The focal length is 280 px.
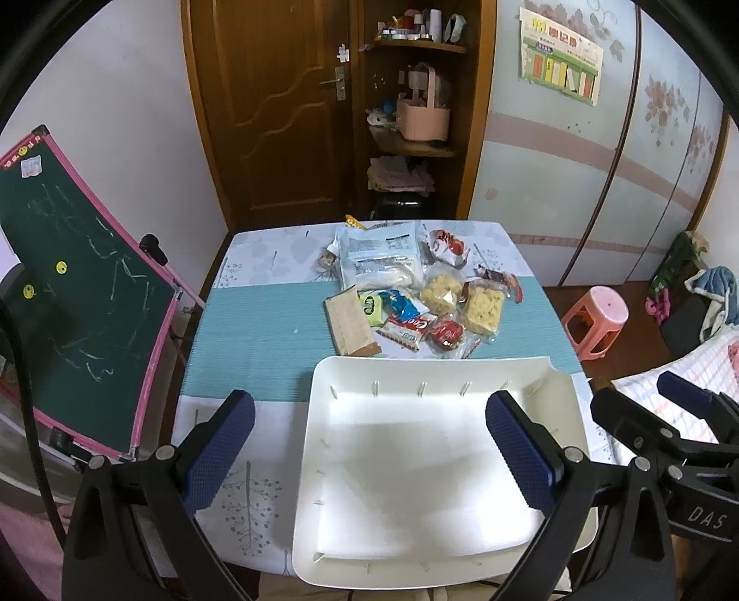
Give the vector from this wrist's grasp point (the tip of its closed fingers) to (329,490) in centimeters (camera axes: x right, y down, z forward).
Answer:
(-4.5, 17.2, 15.3)

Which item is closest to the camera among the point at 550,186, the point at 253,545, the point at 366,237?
the point at 253,545

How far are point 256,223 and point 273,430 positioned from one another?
1.621 metres

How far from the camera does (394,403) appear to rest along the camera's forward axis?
0.352 m

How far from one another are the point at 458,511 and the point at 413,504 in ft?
0.183

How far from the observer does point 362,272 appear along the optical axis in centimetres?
46.4

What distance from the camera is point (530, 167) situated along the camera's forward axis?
2.809 feet

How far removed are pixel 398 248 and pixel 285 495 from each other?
407mm

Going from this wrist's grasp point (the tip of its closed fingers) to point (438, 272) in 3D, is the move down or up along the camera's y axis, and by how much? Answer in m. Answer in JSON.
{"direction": "up", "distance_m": 0.104}

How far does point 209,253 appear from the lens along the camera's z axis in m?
1.413

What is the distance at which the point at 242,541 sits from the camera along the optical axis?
232mm

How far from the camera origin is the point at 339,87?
106.8 cm

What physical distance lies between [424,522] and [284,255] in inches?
20.37

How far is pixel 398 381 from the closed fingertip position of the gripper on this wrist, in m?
0.222

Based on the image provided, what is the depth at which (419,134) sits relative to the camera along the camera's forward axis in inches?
35.71

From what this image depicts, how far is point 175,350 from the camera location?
1.031 m

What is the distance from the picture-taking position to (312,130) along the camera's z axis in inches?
49.07

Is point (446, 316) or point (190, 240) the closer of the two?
point (446, 316)

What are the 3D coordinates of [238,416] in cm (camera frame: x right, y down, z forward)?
(-4.8, 3.8, 9.2)

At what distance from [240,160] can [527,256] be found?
1.613 meters

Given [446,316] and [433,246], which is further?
[433,246]

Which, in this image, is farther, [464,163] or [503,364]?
[464,163]

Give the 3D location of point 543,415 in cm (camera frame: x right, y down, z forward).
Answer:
(24.1, 14.0, 31.5)

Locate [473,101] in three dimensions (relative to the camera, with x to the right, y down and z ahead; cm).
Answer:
(33.3, -66.6, 66.7)

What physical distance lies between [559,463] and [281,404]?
1.154ft

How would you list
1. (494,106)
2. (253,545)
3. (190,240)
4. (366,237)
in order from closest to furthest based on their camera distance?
(253,545)
(366,237)
(494,106)
(190,240)

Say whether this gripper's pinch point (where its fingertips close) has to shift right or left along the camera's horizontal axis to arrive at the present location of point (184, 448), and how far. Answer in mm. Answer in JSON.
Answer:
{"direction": "left", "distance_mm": 56}
